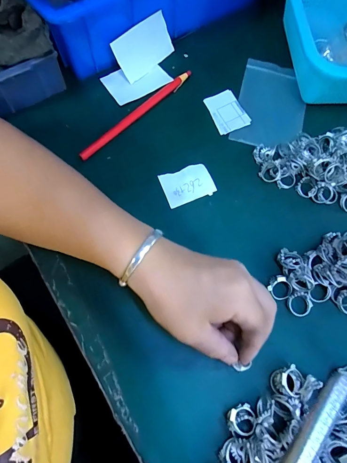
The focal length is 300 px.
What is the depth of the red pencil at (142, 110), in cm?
33.7
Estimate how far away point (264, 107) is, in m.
0.346
